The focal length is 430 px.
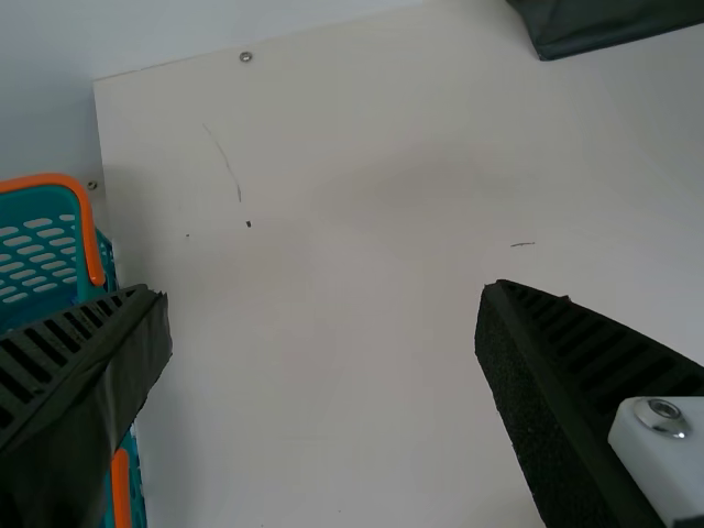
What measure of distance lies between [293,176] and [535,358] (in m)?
0.370

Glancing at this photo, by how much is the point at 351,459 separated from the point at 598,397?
29.8cm

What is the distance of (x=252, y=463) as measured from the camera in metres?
0.336

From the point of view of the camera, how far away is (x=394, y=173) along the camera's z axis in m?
0.429

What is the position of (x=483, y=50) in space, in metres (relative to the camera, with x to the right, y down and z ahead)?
(0.150, -0.237, 0.487)

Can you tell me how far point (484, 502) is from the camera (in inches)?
12.78

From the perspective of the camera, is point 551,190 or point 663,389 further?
point 551,190

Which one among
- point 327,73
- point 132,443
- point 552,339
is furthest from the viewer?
point 327,73

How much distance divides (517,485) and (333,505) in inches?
5.60

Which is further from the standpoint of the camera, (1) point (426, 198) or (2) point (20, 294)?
(2) point (20, 294)

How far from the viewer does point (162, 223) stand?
1.349 ft

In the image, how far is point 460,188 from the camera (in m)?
0.422

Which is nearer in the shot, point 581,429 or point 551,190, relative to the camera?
point 581,429

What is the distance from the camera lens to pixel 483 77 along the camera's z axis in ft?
1.549

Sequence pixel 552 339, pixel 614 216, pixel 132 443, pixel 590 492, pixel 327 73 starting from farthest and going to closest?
pixel 327 73, pixel 614 216, pixel 132 443, pixel 552 339, pixel 590 492

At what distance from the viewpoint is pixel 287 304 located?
38.2 centimetres

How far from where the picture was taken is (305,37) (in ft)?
1.619

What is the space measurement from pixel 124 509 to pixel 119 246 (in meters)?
0.229

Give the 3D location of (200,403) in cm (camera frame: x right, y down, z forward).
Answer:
(-12.5, 12.0, 35.2)

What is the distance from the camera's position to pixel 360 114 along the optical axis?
45.5cm

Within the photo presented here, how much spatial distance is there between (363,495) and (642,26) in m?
0.562

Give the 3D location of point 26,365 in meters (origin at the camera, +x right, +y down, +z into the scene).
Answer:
(-0.063, 0.021, 0.082)

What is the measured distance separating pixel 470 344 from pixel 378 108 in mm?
261
